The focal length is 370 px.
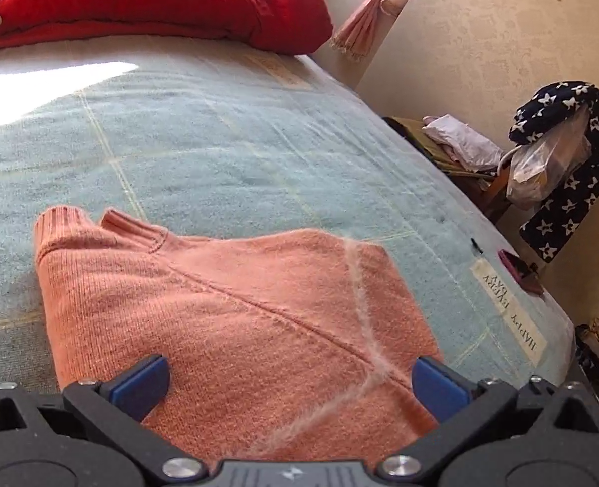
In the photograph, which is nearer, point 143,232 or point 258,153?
point 143,232

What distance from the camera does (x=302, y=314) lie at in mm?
203

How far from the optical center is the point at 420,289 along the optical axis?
0.368 m

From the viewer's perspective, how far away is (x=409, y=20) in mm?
1582

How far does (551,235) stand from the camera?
3.293ft

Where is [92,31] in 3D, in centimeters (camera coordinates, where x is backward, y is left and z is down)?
(-49.4, 34.8, -37.1)

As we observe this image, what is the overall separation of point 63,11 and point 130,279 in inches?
22.49

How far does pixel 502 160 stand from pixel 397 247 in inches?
39.58

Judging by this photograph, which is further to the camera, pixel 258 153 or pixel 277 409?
pixel 258 153

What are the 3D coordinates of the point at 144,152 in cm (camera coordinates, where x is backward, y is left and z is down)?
(-33.3, 14.9, -8.9)

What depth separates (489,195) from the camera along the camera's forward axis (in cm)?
112.0

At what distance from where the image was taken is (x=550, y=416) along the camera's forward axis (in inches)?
2.43

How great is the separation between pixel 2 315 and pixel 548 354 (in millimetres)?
589

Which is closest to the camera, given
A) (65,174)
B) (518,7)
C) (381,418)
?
(381,418)

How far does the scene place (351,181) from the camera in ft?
1.533

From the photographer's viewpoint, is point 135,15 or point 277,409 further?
point 135,15

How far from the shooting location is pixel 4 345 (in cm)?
15.9

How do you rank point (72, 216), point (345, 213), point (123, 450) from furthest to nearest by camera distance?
point (345, 213) → point (72, 216) → point (123, 450)

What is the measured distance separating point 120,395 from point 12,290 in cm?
16.3

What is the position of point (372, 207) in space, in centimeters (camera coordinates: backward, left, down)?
(-44.2, -8.7, -4.4)

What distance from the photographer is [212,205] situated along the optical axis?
1.035 feet

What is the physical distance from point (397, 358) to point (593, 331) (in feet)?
4.891

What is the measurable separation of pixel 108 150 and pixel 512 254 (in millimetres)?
625
